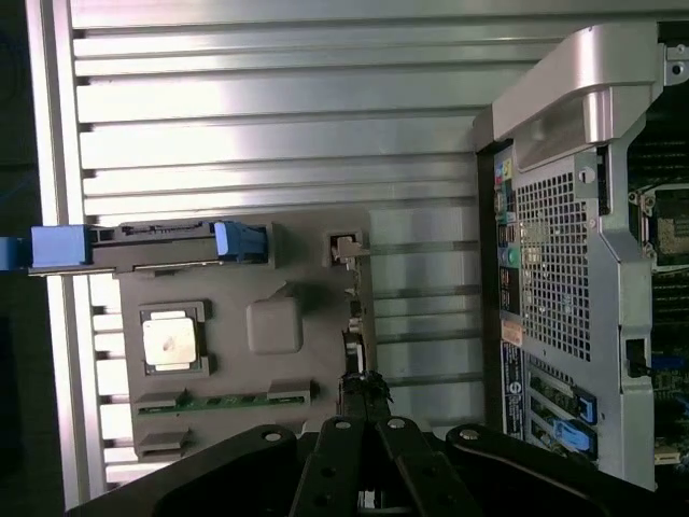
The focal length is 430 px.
Which would the camera see as farther away: the counter located at [268, 107] or the spot at pixel [28, 212]? -> spot at pixel [28, 212]
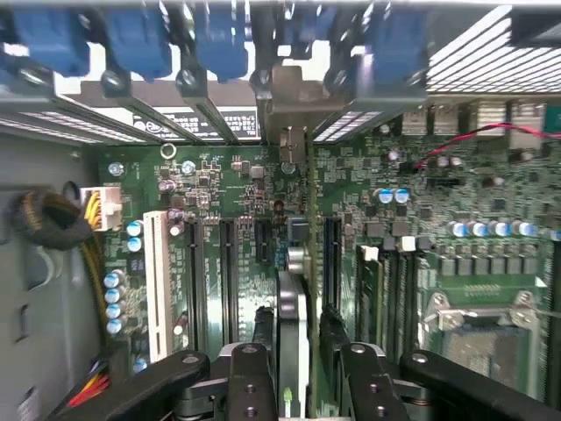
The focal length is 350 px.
Which would the camera see as farther away: the spot at pixel [16, 147] or the spot at pixel [466, 399]? -> spot at pixel [16, 147]
